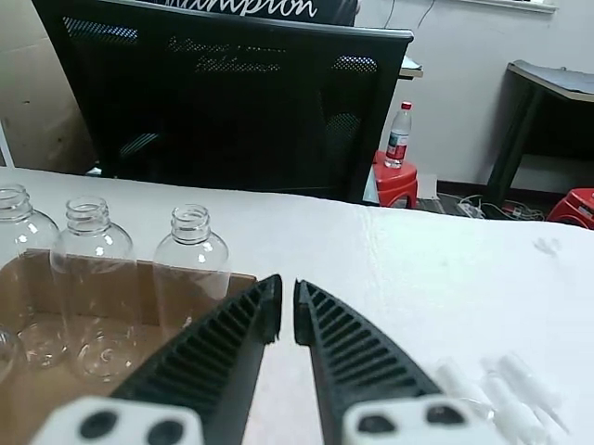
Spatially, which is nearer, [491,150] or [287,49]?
[287,49]

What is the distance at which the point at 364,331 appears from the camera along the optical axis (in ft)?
0.349

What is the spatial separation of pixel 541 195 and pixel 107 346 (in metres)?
2.372

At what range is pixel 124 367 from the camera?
0.250 metres

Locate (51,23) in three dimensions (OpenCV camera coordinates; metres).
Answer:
(-0.292, -0.231, 0.484)

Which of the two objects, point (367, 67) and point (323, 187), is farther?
point (323, 187)

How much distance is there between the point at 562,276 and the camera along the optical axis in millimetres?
389

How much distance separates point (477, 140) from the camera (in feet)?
6.878

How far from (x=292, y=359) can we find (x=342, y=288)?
0.280 feet

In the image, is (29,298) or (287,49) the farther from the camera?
(287,49)

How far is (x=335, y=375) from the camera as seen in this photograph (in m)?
0.091

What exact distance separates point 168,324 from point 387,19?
1.907 meters

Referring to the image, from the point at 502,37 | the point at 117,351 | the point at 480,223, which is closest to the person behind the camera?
the point at 117,351

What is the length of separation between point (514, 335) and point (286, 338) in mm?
174

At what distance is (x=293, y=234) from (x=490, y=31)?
1881 mm

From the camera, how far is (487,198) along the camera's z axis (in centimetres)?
210.5

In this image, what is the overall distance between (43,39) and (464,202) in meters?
1.863

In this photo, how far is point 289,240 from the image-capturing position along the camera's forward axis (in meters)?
0.391

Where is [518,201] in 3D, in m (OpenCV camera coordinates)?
(1.110, -0.110, 2.173)

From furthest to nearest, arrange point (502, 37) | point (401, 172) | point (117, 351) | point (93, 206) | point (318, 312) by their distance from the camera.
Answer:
1. point (502, 37)
2. point (401, 172)
3. point (117, 351)
4. point (93, 206)
5. point (318, 312)

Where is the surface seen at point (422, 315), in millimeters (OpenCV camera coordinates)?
(92, 72, 325)

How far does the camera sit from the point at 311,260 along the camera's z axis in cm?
36.9

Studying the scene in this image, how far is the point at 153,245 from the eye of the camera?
14.23 inches
